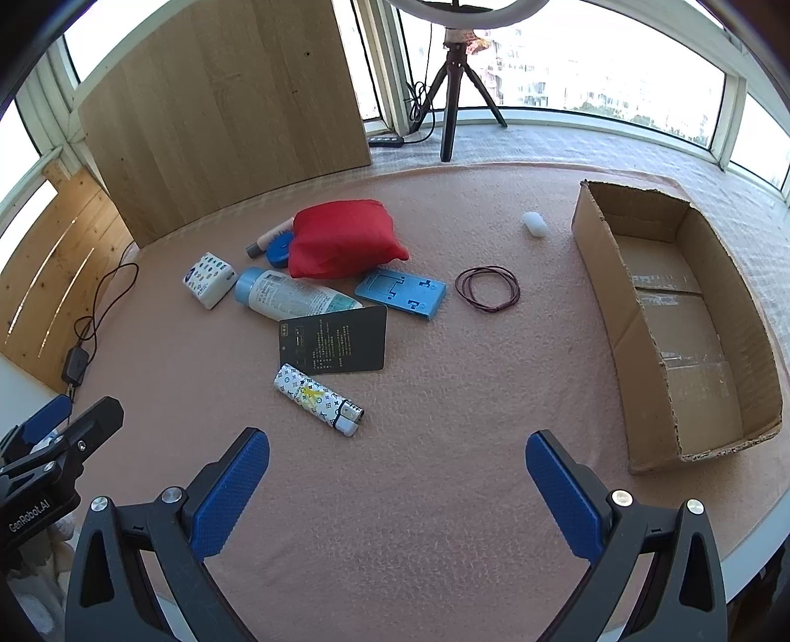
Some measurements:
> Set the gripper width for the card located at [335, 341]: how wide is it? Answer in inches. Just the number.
1.9
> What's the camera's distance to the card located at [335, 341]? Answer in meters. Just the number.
0.237
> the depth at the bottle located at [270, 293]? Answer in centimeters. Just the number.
26.0
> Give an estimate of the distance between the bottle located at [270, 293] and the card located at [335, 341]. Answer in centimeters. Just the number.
8.4
